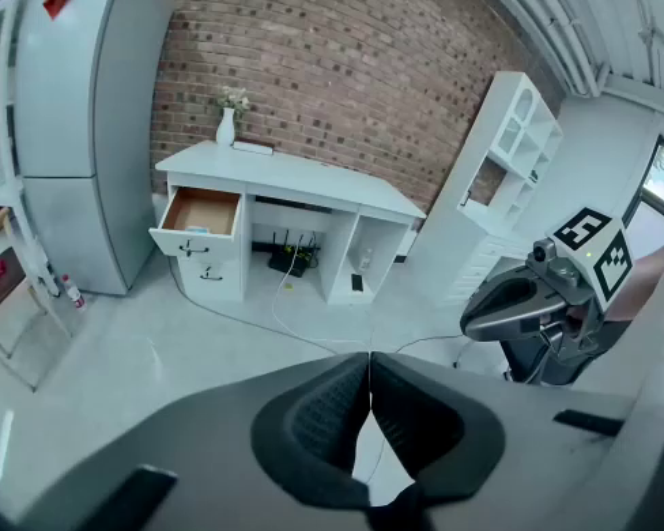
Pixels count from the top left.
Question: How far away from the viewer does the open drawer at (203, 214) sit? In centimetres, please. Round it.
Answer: 96 cm

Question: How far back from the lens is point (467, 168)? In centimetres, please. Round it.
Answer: 144 cm

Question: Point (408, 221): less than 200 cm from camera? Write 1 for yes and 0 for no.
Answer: 1

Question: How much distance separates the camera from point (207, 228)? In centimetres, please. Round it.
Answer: 94 cm

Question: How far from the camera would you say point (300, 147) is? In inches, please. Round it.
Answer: 54 in

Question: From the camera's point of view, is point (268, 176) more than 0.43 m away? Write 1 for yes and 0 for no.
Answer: 1

